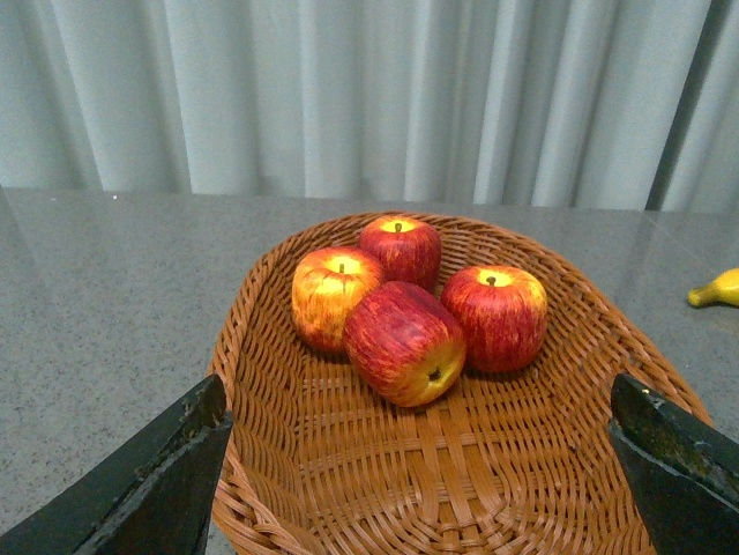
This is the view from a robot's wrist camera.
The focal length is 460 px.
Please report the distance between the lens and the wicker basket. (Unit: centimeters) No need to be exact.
Approximately 25 cm.
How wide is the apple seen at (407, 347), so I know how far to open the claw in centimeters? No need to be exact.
I'd say 7 cm.
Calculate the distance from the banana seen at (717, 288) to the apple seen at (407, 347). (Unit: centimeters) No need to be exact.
Looks like 34 cm.
